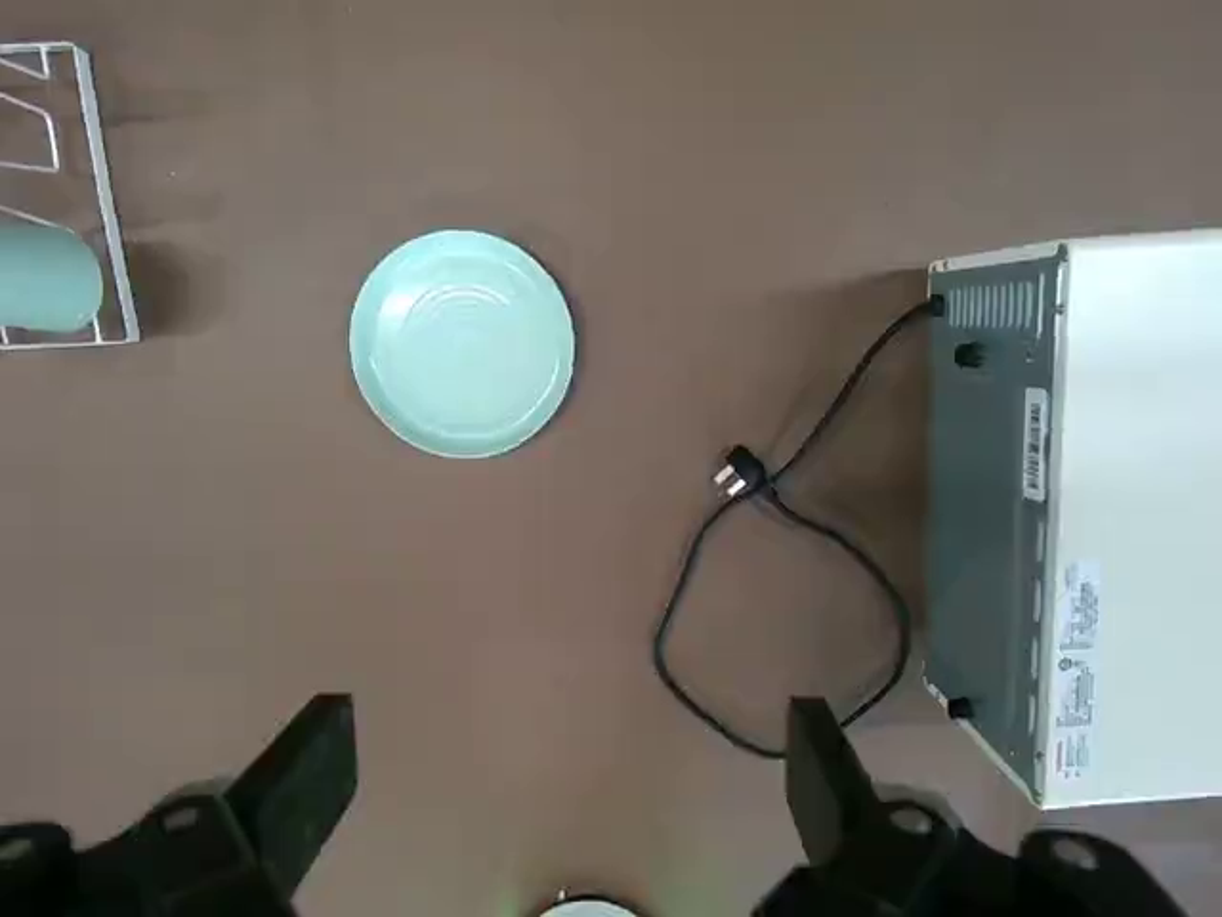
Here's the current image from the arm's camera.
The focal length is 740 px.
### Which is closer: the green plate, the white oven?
The white oven

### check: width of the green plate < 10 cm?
No

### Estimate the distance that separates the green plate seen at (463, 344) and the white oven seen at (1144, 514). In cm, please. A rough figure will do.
50 cm

